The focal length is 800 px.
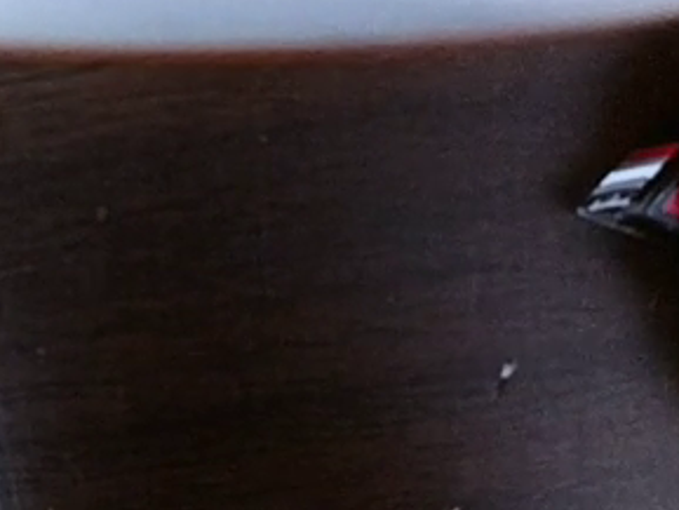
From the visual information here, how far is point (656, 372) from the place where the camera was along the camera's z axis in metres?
0.09

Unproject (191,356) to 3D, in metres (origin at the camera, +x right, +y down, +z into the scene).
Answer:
(-0.015, 0.010, 0.080)

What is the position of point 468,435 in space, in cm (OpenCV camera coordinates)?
(1.5, 2.0, 8.7)

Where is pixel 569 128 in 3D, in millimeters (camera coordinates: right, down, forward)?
(25, -14, 84)

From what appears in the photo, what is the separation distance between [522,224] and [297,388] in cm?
3.0

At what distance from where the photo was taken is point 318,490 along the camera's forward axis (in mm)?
85

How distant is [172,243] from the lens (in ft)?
0.26

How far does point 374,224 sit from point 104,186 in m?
0.03

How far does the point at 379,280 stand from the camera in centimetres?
8.3

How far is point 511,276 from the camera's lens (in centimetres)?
8.5

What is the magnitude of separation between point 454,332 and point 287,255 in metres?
0.02

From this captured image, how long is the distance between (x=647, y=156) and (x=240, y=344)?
0.156 ft

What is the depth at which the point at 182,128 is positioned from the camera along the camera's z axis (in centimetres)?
7.7

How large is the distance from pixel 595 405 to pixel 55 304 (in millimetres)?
62

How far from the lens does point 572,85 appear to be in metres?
0.08

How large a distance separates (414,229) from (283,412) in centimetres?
2.4

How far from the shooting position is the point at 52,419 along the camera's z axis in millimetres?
78

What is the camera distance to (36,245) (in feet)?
0.25
